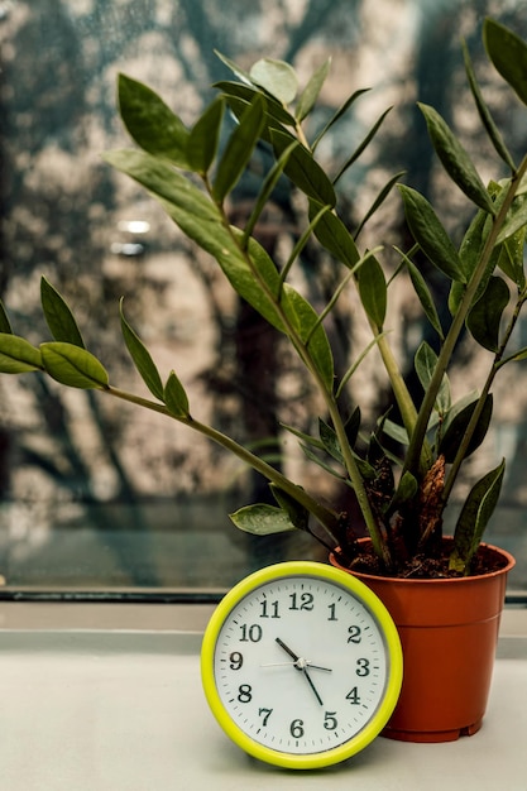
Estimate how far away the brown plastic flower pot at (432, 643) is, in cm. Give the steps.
Edges: (480, 546), (480, 726)
Actual span ≈ 13.6 cm
Span in pixels = 726 − 546 = 180 px
Focal length ≈ 880 px
Depth = focal length × actual span / span in pixels = 880 × 13.6 / 180 = 66.5 cm
